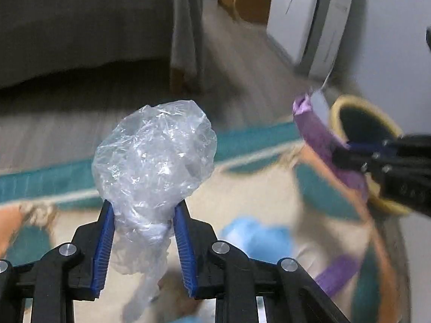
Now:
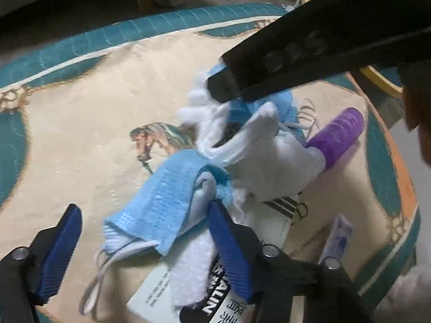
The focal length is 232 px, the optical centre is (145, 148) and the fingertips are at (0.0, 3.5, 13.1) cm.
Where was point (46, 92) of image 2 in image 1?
[72, 217]
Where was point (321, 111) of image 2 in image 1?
[321, 251]
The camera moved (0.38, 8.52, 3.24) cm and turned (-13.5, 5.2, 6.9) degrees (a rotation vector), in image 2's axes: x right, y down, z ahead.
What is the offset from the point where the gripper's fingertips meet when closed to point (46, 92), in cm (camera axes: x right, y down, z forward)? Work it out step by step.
Match in image 1: (72, 217)
Lens distortion: too large to triangulate
Depth by eye ≈ 21.1 cm
Right of the camera ≈ -9.9 cm
Down from the camera ≈ -5.6 cm
Offset = (right, down, depth) − fingertips = (-9.9, -5.6, 21.1) − (0.0, 3.5, 13.1) = (-9.9, -9.1, 8.0) cm
Between the fingers? no
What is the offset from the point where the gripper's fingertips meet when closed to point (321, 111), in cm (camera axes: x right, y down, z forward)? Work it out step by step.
Match in image 1: (321, 251)
Lens distortion: too large to triangulate
Depth by eye ≈ 19.1 cm
Right of the camera ≈ 18.5 cm
Down from the camera ≈ -3.9 cm
Offset = (right, down, depth) − fingertips = (18.5, -3.9, 19.1) − (0.0, 3.5, 13.1) = (18.5, -7.4, 6.0) cm
Between the fingers? no
